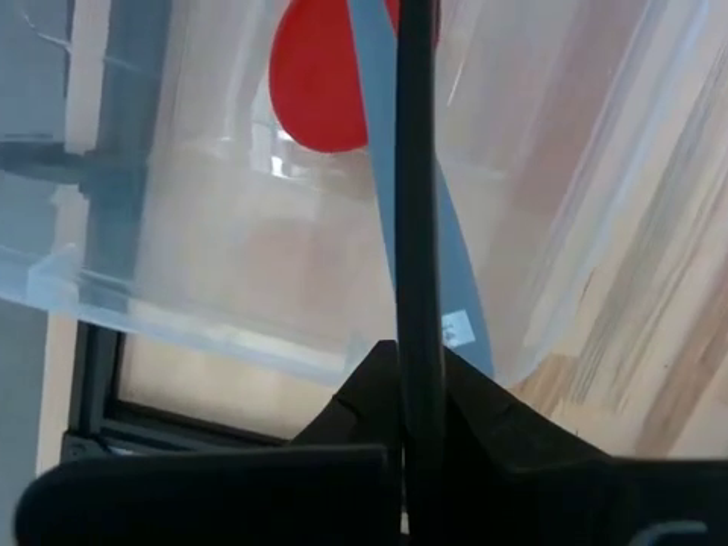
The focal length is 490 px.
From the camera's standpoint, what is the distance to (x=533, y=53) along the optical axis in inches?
9.67

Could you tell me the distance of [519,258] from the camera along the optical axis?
27.7cm

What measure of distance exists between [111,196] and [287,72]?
0.12 meters

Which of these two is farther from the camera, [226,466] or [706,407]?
[706,407]

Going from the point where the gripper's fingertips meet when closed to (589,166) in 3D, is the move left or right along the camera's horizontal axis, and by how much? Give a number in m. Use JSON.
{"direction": "right", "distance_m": 0.109}

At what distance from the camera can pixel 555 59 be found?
0.25 meters

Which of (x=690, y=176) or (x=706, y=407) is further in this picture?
(x=706, y=407)

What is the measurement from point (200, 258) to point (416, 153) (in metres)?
0.23

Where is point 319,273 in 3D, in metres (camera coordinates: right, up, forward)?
(-0.026, 0.000, 0.284)

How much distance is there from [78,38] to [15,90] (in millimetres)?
45

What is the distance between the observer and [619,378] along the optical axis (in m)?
0.30

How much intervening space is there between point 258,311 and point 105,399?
0.11 metres

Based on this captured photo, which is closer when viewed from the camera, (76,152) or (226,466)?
(226,466)

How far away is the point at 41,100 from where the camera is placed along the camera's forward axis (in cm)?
25.9

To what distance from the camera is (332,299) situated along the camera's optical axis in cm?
28.8

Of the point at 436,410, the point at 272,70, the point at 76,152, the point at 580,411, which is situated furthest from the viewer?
the point at 580,411

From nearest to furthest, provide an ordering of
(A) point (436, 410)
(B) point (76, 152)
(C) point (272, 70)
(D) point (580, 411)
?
(A) point (436, 410) < (C) point (272, 70) < (B) point (76, 152) < (D) point (580, 411)

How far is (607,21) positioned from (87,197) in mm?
288

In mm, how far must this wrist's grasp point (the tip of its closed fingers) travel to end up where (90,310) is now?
88

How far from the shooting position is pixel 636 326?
0.944ft

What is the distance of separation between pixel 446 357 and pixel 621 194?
21.8 cm

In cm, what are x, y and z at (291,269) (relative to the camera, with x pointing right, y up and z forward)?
(-4.1, 0.2, 28.4)

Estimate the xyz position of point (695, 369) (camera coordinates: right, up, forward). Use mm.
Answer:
(203, -59, 294)

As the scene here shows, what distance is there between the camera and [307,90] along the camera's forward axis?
9.37 inches

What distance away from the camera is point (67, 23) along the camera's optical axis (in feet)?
0.81

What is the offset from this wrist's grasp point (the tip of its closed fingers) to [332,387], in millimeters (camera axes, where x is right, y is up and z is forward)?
(-31, -51, 196)

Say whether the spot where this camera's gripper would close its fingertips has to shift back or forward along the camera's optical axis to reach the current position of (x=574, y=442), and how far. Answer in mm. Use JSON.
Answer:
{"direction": "back", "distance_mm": 46}
